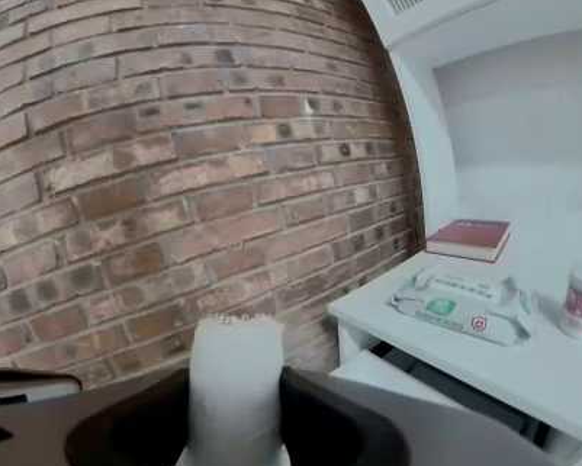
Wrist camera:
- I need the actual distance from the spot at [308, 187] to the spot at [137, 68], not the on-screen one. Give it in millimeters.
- Straight line: 417 millimeters.
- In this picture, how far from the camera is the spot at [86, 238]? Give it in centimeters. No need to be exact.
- About 26 centimeters from the camera.
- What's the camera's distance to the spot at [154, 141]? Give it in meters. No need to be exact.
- Maybe 0.32 meters.
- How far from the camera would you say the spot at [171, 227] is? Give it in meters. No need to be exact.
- Estimated at 0.34 meters.
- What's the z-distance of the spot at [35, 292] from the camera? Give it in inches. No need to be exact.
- Looks like 8 inches.
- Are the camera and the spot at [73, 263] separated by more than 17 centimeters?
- Yes.
